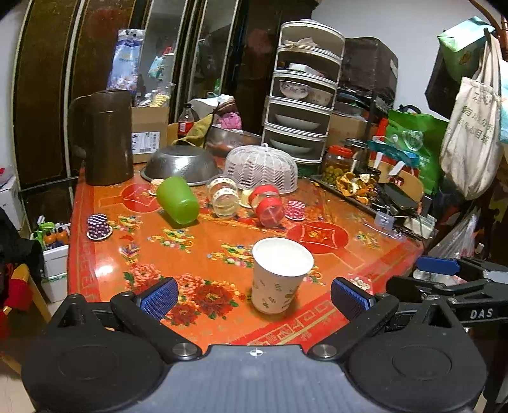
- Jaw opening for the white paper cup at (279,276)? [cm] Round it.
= 6
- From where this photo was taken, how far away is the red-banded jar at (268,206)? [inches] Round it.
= 17
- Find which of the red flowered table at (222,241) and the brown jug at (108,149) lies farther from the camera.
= brown jug
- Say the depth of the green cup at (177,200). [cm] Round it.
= 40
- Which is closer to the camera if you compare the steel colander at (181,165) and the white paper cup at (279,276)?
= white paper cup
